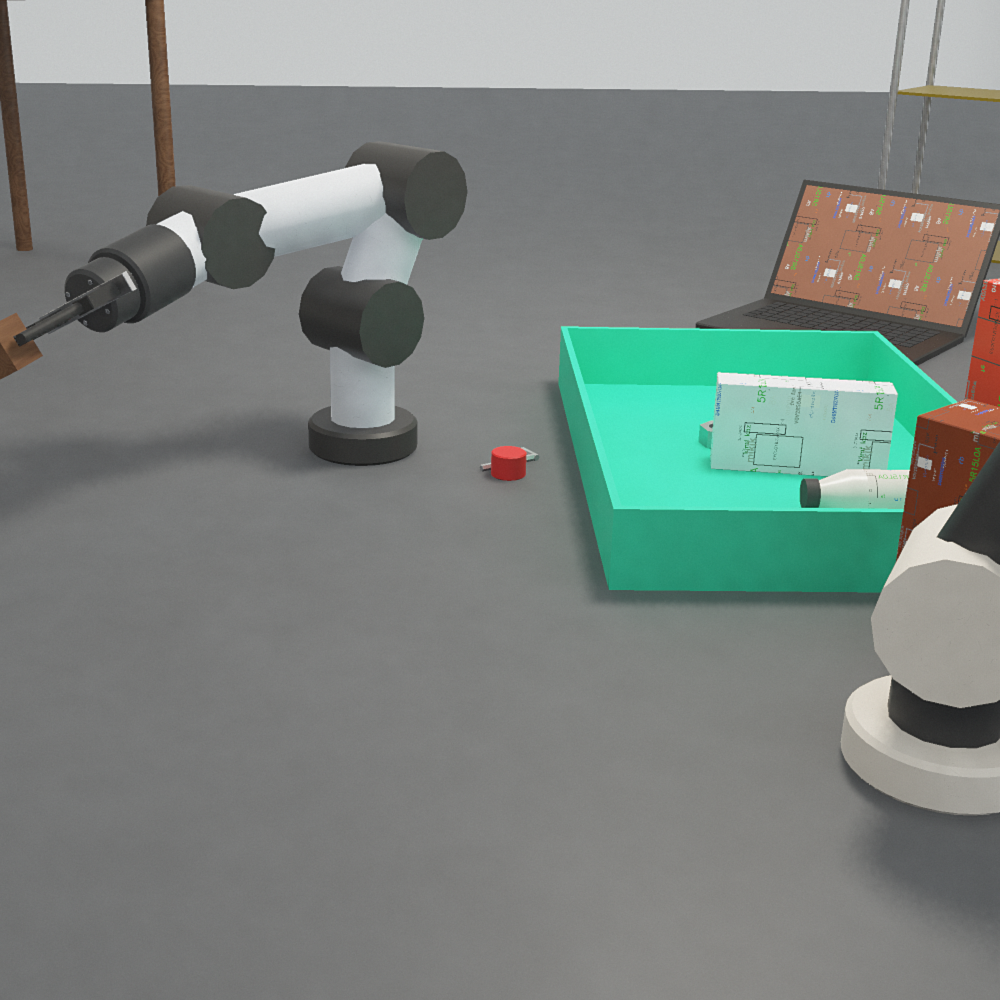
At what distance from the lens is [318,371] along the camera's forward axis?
1736 mm

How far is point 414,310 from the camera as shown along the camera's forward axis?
140.2 centimetres

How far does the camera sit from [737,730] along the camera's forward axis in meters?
0.95

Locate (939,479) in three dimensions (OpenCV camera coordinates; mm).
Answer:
(329, -15, 1008)

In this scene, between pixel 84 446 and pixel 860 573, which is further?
pixel 84 446

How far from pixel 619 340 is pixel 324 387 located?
0.37 metres

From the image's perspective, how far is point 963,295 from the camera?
6.427 ft

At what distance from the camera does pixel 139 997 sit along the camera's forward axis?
692 millimetres

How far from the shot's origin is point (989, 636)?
0.82 meters

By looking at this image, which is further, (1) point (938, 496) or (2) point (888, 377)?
(2) point (888, 377)

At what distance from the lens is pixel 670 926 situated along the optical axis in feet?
2.47

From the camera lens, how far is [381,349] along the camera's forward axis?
1.38m

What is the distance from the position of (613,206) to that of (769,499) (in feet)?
5.69

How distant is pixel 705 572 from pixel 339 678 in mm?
338

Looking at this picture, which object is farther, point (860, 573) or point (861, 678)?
point (860, 573)

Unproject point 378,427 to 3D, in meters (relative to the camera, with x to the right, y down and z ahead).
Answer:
(-0.129, -0.077, 1.428)

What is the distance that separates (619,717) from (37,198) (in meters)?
2.33
